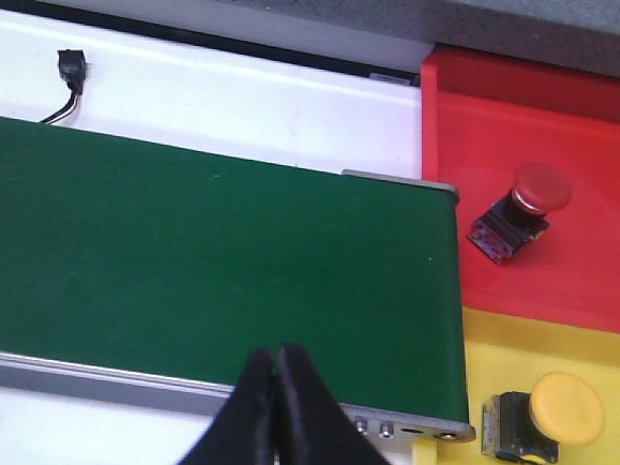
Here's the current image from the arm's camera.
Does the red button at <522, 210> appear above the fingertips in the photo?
Yes.

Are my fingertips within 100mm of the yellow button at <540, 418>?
No.

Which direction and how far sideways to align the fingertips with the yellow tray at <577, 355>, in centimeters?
About 20.4cm right.

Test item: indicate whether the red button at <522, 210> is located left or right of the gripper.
Should be right.

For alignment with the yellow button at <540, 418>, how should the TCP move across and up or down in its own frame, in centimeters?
Move the gripper 13.3cm right and 10.9cm down.

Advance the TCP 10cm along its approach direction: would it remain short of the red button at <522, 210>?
Yes.

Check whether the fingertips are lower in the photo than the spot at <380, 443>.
No.

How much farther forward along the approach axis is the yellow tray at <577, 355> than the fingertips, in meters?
It's 0.220m.

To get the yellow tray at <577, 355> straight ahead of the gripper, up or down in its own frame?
Shift down.

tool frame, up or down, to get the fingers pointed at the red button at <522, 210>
Go down.

